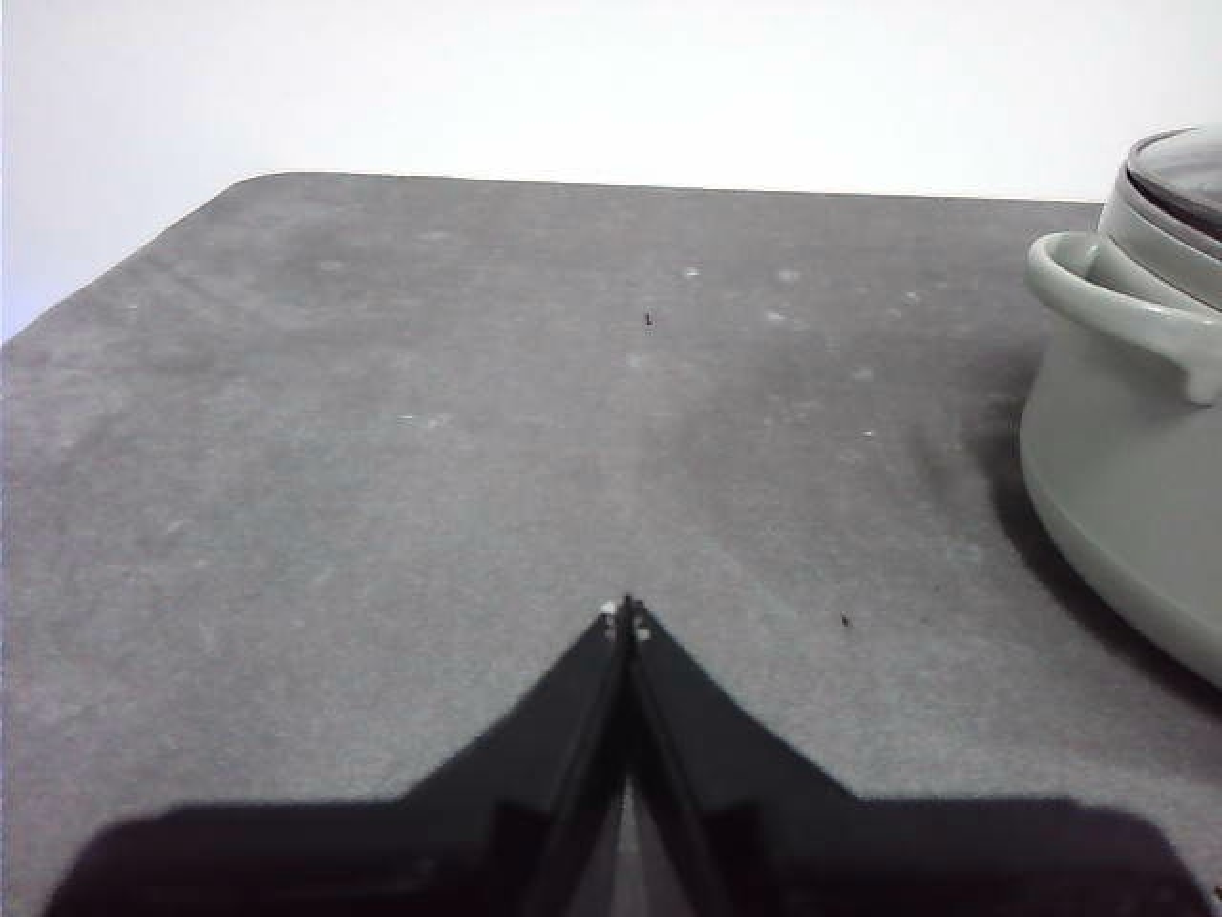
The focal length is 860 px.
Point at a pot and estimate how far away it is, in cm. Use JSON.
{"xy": [1127, 440], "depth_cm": 26.6}
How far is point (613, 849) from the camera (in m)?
0.12
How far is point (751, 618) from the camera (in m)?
0.30
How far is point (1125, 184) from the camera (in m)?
0.28
